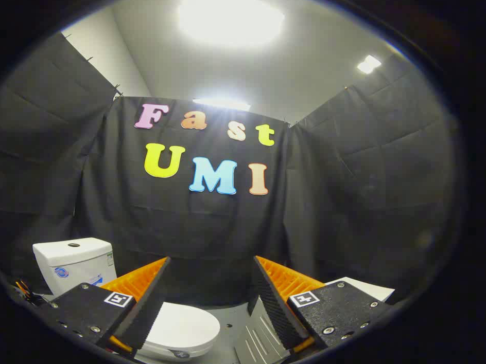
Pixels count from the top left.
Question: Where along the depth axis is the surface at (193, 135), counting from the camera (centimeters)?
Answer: About 137.4 cm from the camera.

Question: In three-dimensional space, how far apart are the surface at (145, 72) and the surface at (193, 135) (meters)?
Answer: roughly 2.506 m

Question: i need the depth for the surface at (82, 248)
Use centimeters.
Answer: Around 33.4 cm.

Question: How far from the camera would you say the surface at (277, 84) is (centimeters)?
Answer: I'd say 241.9 cm.

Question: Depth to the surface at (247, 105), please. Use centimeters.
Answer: I'd estimate 300.6 cm.

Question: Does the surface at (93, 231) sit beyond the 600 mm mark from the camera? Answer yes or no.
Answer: yes

